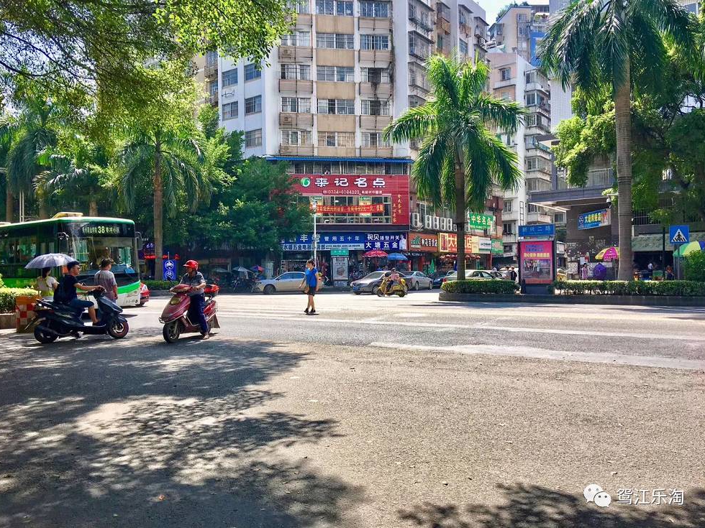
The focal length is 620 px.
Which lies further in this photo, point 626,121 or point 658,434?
point 626,121

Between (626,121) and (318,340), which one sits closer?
(318,340)

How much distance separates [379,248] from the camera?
168 ft

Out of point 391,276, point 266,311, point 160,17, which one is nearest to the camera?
point 160,17

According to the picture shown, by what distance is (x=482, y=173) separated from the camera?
961 inches

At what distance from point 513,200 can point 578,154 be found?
5193 centimetres

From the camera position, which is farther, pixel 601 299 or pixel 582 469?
pixel 601 299

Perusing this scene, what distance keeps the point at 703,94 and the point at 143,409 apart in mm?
25541

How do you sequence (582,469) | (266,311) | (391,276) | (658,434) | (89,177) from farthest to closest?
(89,177) > (391,276) > (266,311) > (658,434) > (582,469)

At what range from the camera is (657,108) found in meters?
24.5

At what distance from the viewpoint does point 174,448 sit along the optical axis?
5113mm

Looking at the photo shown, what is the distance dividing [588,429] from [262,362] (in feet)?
16.8

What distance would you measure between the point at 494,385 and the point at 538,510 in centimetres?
355

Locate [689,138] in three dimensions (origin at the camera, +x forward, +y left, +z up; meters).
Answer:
(22.38, -12.20, 4.56)

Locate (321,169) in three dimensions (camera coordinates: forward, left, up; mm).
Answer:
(50780, 2509, 7802)

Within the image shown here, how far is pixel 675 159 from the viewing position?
24319mm

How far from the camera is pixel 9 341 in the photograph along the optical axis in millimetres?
12770

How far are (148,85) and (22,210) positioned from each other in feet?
108

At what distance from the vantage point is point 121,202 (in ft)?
115

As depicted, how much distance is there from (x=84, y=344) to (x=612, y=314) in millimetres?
12345

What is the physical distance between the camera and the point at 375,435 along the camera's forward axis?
5356mm

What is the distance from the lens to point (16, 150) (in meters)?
39.6

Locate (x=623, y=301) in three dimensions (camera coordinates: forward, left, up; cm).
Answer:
(2168, -950, -131)
